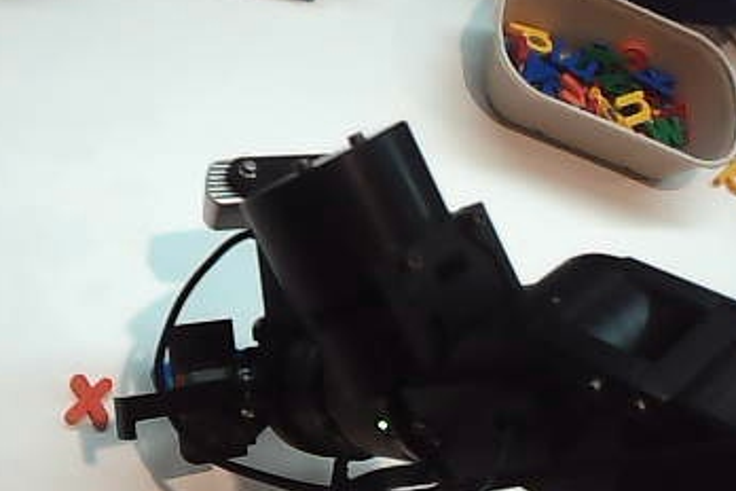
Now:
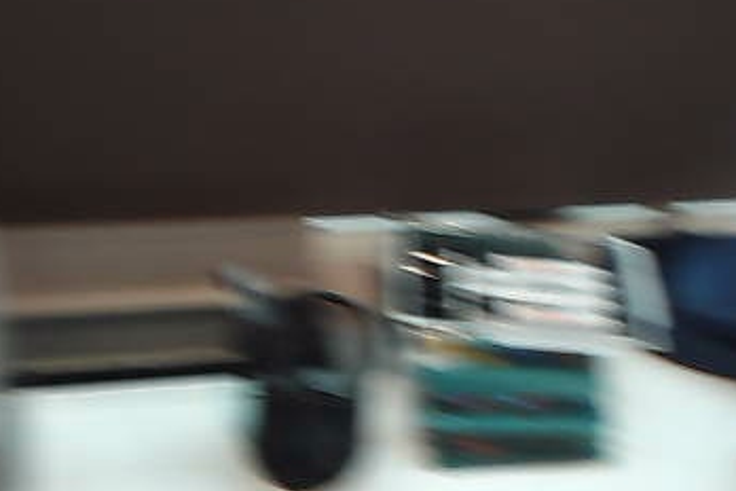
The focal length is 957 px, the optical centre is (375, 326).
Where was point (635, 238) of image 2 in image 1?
out of view
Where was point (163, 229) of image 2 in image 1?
out of view
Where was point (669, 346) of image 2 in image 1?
out of view
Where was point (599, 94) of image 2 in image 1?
out of view
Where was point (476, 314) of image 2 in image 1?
out of view
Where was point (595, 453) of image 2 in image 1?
out of view
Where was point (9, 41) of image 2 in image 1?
out of view
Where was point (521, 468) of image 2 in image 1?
out of view
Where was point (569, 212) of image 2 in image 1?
out of view
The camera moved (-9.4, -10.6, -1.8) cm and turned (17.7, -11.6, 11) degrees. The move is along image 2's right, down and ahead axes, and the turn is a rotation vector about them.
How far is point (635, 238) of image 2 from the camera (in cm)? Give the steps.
In image 1: out of view, so can't triangulate
Depth by eye ≈ 77.9 cm
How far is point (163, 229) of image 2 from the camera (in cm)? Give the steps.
In image 1: out of view, so can't triangulate
Depth by eye ≈ 70.9 cm
